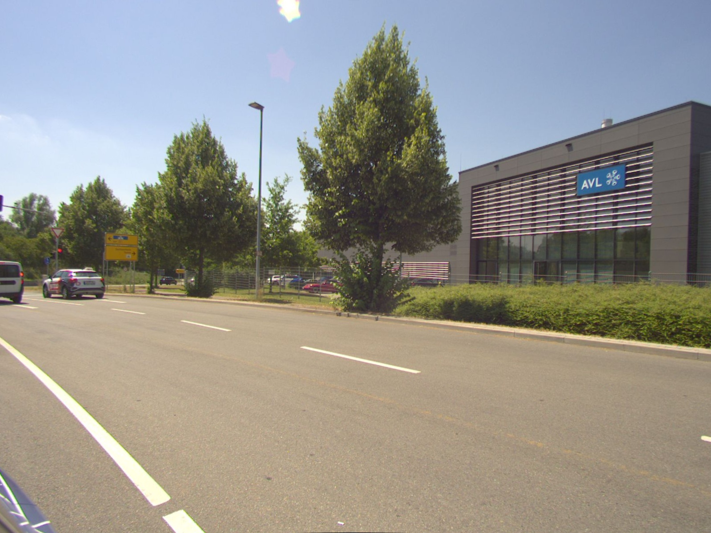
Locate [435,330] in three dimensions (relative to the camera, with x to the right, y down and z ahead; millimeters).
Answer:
(1755, 1373, 9762)

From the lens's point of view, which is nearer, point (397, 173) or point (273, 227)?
point (397, 173)

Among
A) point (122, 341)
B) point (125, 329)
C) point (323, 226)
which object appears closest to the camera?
point (122, 341)

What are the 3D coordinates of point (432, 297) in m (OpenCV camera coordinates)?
(2.94, 1.17, 16.98)

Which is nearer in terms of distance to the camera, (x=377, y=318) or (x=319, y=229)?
(x=377, y=318)

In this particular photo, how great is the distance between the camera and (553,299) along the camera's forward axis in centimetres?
1336

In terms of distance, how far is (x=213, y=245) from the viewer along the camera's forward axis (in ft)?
82.1

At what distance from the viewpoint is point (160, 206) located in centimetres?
2416

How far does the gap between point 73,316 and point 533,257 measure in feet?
101

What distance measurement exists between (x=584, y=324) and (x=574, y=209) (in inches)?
841

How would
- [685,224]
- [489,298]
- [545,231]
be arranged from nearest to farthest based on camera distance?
[489,298], [685,224], [545,231]

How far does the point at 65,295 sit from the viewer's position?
72.4 feet

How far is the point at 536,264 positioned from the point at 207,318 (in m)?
27.8

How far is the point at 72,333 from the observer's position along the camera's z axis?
1061cm

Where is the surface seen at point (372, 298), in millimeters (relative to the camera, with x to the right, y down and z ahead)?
(524, 951, 13478)

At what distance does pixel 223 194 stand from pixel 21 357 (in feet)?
62.3

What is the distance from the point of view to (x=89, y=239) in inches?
1768

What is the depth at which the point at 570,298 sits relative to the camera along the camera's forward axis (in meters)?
12.9

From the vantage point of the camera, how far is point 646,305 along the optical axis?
36.6 ft

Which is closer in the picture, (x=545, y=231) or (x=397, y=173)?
(x=397, y=173)

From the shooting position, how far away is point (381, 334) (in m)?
9.39

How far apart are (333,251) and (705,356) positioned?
438 inches

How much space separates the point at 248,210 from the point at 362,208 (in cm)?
1408
